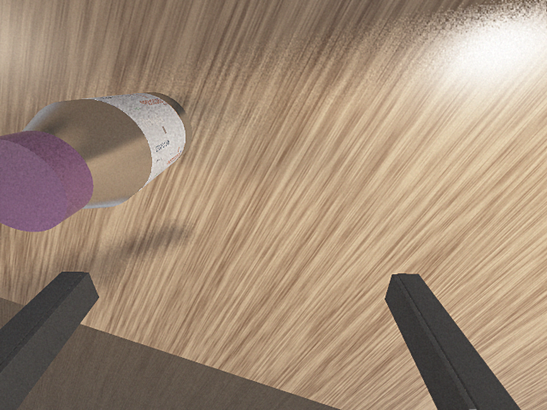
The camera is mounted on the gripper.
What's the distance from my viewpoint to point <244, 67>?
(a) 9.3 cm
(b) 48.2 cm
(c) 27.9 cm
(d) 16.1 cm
(d) 16.1 cm
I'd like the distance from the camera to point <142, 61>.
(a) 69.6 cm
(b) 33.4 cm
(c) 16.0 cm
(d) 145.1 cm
(c) 16.0 cm
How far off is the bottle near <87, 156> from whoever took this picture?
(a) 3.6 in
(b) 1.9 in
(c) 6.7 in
(a) 3.6 in
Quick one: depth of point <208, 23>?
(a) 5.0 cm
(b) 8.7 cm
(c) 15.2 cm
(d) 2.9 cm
(c) 15.2 cm
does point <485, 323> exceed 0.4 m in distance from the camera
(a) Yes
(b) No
(b) No
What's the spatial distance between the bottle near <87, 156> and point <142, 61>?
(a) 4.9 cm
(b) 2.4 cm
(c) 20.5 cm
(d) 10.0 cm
(d) 10.0 cm
